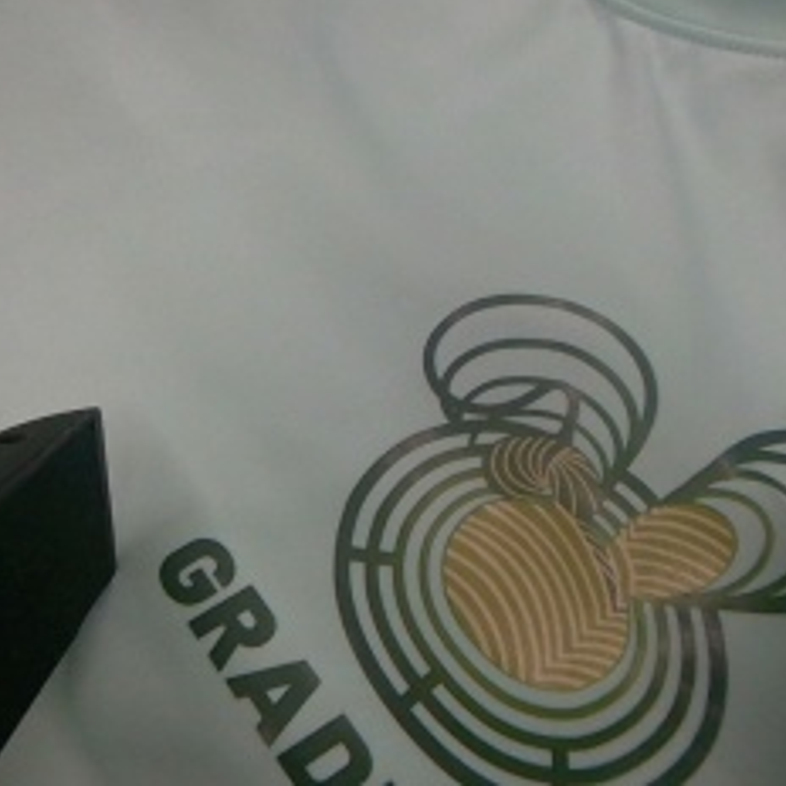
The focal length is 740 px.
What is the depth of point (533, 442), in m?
0.10
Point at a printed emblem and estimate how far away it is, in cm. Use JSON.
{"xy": [540, 581], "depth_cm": 9.3}
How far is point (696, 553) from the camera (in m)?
0.10
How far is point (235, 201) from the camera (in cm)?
12.2
